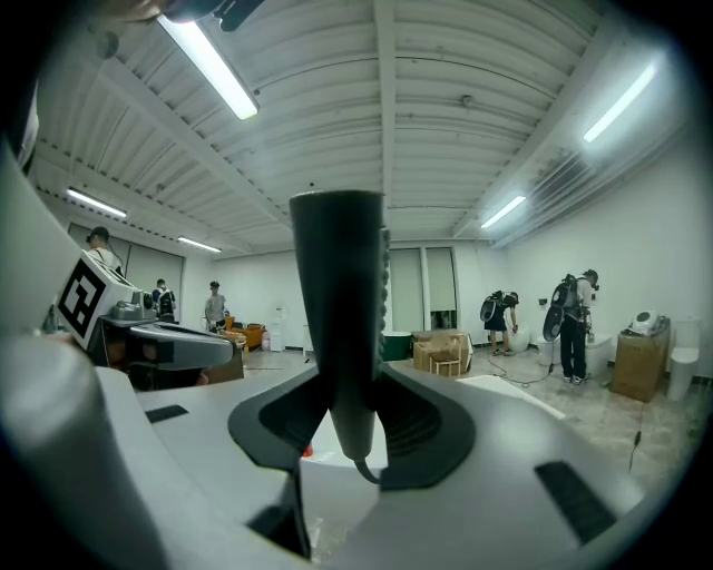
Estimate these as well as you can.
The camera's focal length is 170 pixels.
what depth is the spot at pixel [416, 158] at
Answer in metres. -> 1.75
What's the z-distance of the spot at pixel [223, 242] from the camera (metres)? -> 3.49
Is it more than 3 meters from the camera to the spot at pixel [295, 346]? -> Yep
Which is farther away in this picture, the spot at pixel [466, 204] or the spot at pixel [403, 318]? -> spot at pixel [403, 318]
how far away is the spot at pixel [479, 335] from the camera in this shot
Answer in metres. -> 3.52
How much distance separates the camera from the spot at pixel [488, 193] (metres)? -> 2.11
What's the distance between the spot at pixel [223, 242] and the spot at pixel [295, 346] (metres)? -> 3.26
